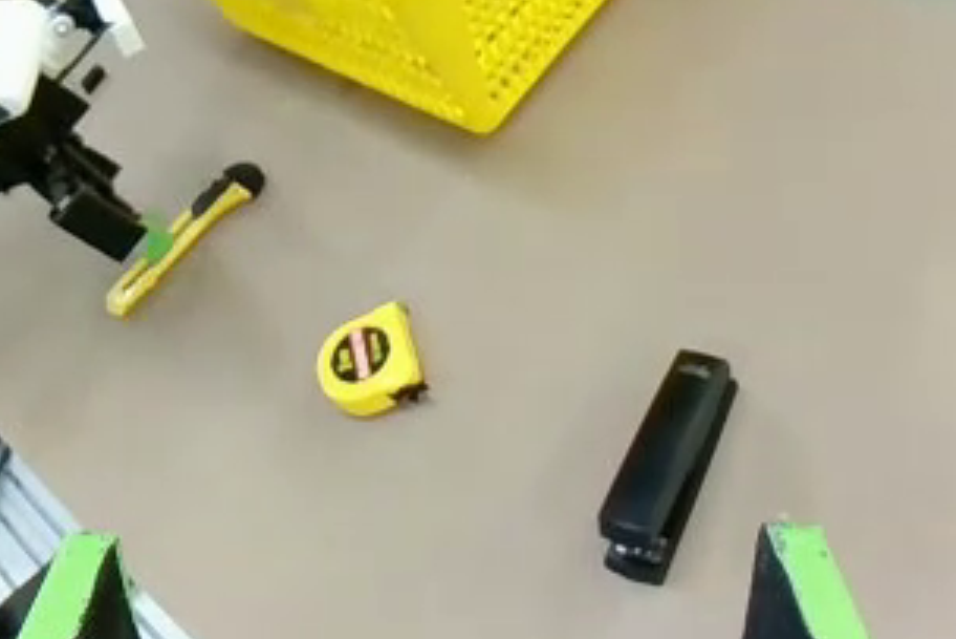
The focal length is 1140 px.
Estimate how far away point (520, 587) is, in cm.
57.2
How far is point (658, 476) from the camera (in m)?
0.55
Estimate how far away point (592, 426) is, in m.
0.62
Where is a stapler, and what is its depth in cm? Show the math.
Pixel: (668, 464)
Endpoints: (621, 573), (708, 353)
Span in the image = sqrt((708 - 621)^2 + (573 - 353)^2) = 237 px
Real span ≈ 12.1 cm
Depth = focal length * real span / span in the image = 1140 * 12.1 / 237 = 58.2 cm
